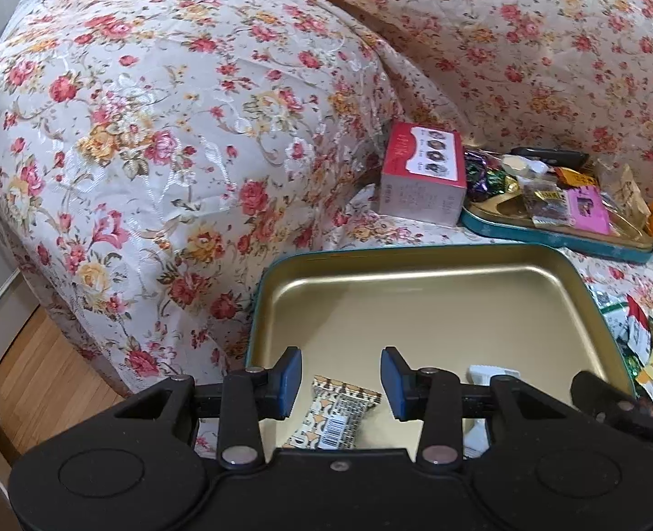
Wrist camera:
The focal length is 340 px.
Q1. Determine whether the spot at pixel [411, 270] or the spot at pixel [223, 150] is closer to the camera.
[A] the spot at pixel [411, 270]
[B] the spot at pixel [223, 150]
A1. [B] the spot at pixel [223, 150]

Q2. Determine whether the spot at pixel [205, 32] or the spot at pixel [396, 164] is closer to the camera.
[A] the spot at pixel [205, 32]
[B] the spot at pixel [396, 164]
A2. [A] the spot at pixel [205, 32]

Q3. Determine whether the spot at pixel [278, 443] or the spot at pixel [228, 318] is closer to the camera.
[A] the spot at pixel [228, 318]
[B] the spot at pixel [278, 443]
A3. [B] the spot at pixel [278, 443]

